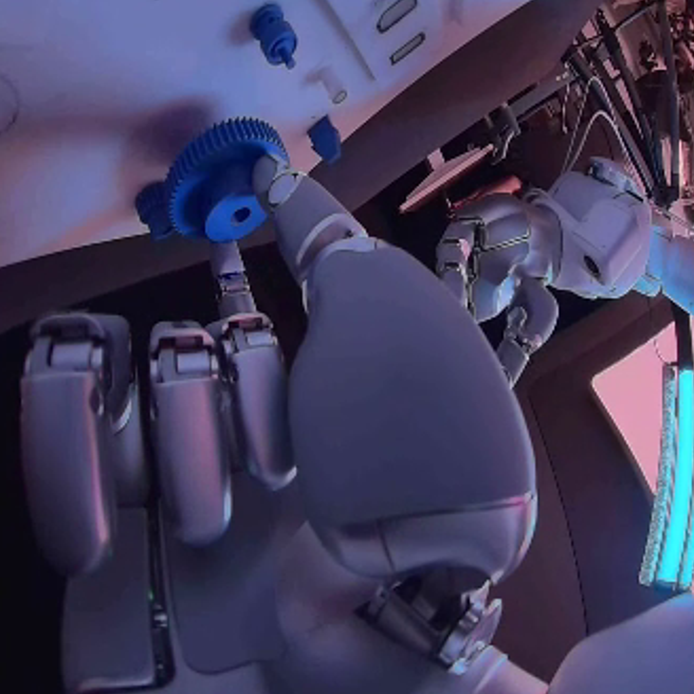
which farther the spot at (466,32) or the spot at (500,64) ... the spot at (500,64)
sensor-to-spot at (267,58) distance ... 0.080 m
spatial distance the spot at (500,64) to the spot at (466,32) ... 0.170 m
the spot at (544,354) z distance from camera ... 2.349 m
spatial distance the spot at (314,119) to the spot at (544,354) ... 2.871 m
